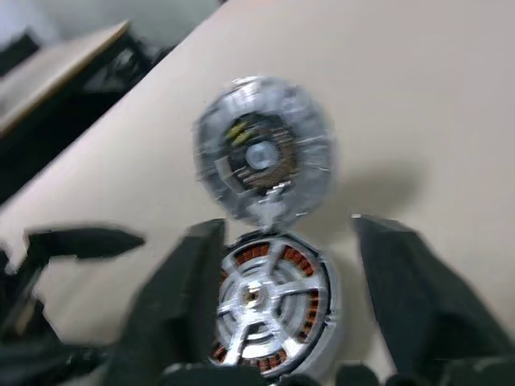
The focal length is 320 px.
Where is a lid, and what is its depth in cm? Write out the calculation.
Pixel: (263, 141)
Edges: (220, 95), (312, 209)
Size in pixels = √((312 - 220)² + (209 - 95)²) = 146 px
Physical size ≈ 8.3 cm
Depth = focal length × physical size / size in pixels = 320 × 8.3 / 146 = 18.2 cm
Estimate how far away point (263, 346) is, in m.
0.157
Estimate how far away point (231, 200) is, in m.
0.197
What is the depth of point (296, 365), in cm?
14.8
